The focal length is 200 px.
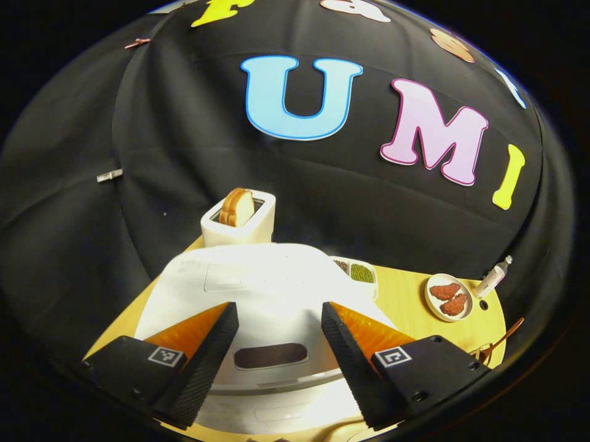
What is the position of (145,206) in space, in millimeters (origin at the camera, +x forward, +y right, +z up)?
(617, -590, 70)

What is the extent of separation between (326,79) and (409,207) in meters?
0.479

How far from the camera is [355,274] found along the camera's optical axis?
0.481 meters

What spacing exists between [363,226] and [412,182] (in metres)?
0.224

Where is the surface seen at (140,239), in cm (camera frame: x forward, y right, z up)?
(65.8, -66.9, -8.7)

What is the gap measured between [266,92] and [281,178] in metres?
0.292

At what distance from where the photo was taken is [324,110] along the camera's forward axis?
0.433 metres

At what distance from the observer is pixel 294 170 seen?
0.543 metres

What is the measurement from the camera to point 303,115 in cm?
45.0

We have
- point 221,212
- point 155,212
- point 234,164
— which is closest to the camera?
point 221,212

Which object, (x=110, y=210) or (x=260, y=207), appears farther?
(x=110, y=210)

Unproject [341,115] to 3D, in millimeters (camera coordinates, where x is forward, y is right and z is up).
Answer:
(436, 128, 312)

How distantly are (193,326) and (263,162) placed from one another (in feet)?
1.715

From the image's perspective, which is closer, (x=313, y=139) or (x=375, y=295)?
(x=375, y=295)

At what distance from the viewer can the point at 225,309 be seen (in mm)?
129

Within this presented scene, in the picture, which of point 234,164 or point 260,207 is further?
point 234,164

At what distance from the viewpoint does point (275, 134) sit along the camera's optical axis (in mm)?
490

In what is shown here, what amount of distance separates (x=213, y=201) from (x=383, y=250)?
0.619m

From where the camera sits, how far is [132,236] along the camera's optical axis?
0.634 meters

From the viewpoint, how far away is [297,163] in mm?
532

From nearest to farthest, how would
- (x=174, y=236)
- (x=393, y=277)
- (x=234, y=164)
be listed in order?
1. (x=393, y=277)
2. (x=234, y=164)
3. (x=174, y=236)

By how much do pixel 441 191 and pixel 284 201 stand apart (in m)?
0.512

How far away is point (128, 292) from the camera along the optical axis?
2.045ft
